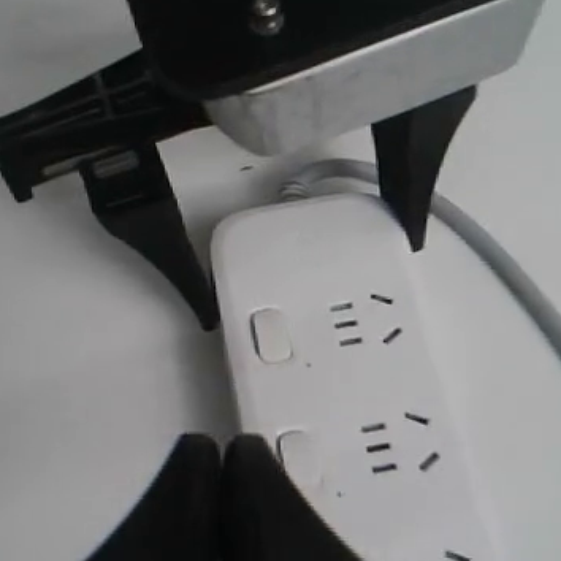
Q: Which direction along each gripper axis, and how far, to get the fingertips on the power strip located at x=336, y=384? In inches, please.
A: The hand-frame displacement from the fingertips to the power strip located at x=336, y=384 is 1.6 in to the right, 1.4 in down and 5.0 in forward.
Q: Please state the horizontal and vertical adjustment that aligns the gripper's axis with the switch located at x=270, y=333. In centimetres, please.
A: The sideways and vertical offset from the gripper's axis to the switch located at x=270, y=333 is 2.0 cm to the right and 2.3 cm down.
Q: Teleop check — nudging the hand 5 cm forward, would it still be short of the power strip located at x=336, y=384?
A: yep
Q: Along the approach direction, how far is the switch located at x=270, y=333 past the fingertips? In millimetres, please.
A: 138 mm in the pointing direction.
